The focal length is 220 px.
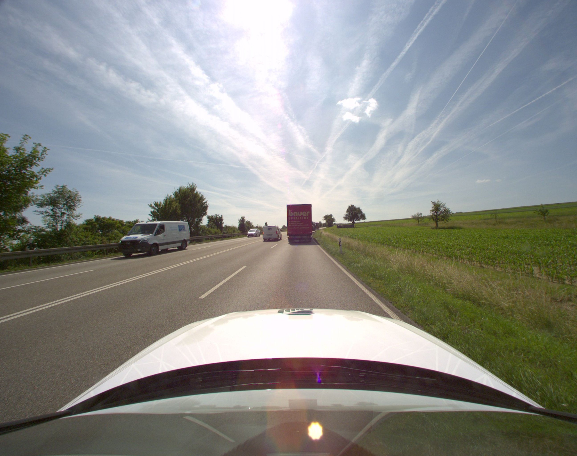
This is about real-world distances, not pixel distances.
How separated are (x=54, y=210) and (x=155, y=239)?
6.07 metres

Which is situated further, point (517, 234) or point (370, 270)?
point (517, 234)

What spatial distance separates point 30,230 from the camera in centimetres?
1243

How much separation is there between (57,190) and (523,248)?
30.6 metres

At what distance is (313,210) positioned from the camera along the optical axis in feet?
70.9

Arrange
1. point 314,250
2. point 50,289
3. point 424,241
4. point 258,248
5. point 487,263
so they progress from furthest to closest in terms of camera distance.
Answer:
point 424,241, point 258,248, point 314,250, point 487,263, point 50,289

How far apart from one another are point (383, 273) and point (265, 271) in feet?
12.9

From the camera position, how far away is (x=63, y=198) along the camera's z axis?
13960 millimetres

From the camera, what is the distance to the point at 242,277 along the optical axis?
6.80 meters

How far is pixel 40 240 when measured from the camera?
13.9 meters

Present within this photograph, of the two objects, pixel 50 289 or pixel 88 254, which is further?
pixel 88 254

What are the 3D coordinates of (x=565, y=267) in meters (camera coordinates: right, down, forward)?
(11.30, 1.67, 8.93)

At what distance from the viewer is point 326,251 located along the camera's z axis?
13.9 metres

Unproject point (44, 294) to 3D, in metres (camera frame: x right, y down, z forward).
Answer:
(-6.36, 1.71, 5.53)

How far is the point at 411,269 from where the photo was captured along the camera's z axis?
725 cm

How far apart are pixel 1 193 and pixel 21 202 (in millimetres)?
798

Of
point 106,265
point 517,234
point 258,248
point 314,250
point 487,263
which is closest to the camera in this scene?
point 106,265

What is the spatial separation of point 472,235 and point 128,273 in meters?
34.3

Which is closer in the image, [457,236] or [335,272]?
[335,272]

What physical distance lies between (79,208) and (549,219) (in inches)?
2625

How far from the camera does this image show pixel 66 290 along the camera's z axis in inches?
229

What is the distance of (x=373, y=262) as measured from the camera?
348 inches

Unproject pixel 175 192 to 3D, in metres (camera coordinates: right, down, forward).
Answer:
(-16.63, -4.86, 30.61)
